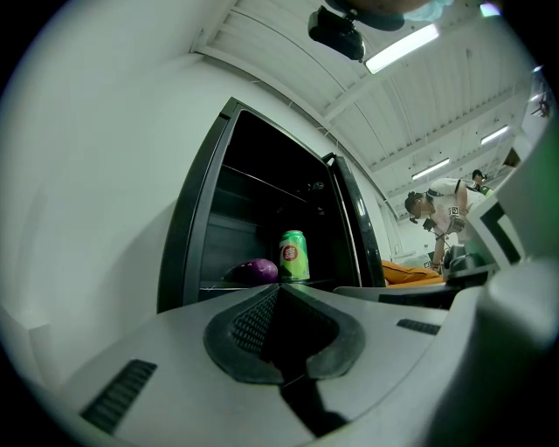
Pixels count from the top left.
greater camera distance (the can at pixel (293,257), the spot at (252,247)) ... The spot at (252,247)
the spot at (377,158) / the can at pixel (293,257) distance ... 3.477 m
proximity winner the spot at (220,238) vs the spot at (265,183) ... The spot at (265,183)
